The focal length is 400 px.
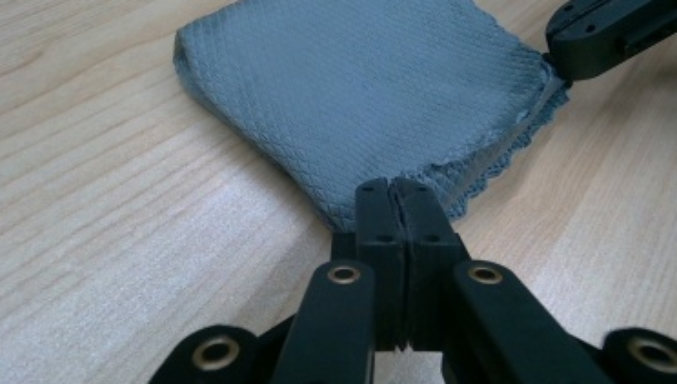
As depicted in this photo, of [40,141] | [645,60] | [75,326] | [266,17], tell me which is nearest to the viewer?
[75,326]

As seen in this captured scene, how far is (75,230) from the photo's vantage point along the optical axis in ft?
0.37

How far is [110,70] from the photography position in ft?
0.46

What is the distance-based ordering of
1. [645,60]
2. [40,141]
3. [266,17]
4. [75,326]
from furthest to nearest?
[645,60]
[266,17]
[40,141]
[75,326]

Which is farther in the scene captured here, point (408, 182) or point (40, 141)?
point (40, 141)

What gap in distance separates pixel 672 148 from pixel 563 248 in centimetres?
8.0

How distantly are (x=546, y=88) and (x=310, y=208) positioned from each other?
0.09 m

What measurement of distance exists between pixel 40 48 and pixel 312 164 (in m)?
0.11

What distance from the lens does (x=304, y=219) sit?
0.12 m

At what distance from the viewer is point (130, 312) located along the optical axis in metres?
0.10

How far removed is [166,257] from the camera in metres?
0.11

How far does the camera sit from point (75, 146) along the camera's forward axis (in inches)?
4.92

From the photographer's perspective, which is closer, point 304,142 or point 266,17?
point 304,142

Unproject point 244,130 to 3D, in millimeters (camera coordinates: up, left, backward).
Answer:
(20, 30, -127)

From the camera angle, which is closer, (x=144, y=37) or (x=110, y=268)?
(x=110, y=268)

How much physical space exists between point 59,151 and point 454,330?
0.409 feet

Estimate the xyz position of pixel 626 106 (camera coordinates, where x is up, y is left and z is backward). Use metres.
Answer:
(0.038, -0.127, -0.168)

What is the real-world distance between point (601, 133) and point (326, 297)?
149 mm

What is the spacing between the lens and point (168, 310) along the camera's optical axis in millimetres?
105

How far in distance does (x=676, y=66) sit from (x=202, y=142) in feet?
0.73

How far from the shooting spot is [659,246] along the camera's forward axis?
13.4 cm

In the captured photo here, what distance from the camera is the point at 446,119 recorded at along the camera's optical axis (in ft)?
0.46

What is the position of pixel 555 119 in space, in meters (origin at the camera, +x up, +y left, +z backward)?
(0.030, -0.089, -0.158)
